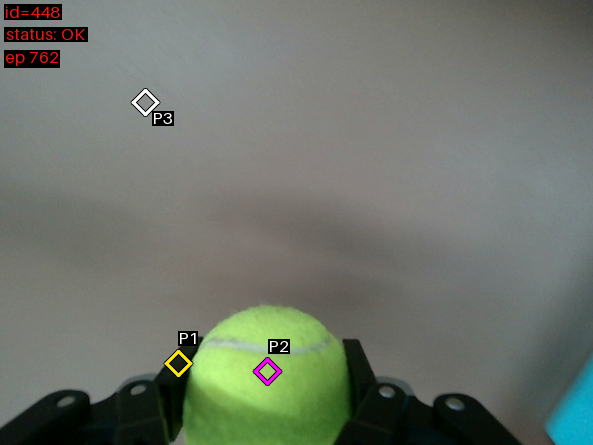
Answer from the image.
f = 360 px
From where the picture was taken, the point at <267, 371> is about 0.116 meters away.
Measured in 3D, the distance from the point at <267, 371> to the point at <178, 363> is 0.039 meters.
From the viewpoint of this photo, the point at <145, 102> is 0.282 meters away.
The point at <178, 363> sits 0.133 meters from the camera.
